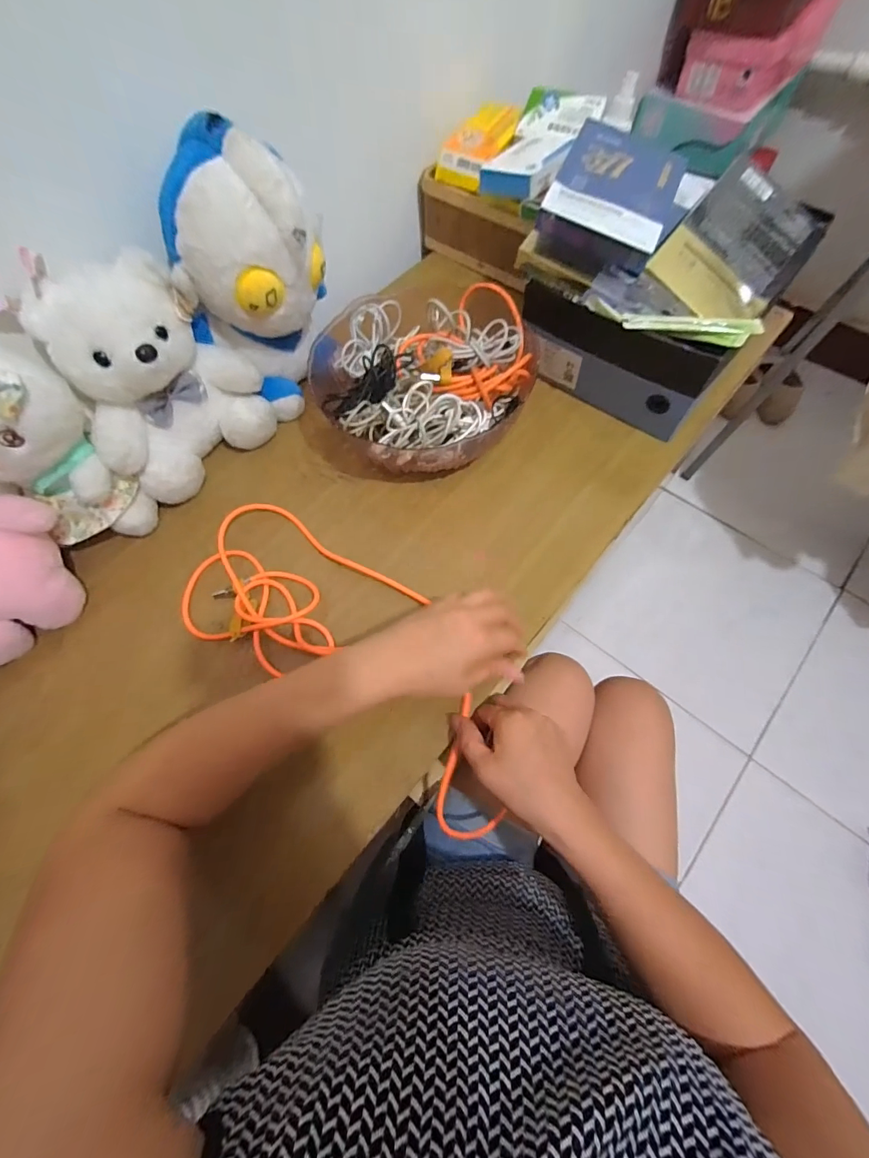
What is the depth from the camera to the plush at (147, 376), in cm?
44.3
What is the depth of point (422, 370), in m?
0.446
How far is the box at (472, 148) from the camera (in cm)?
59.2
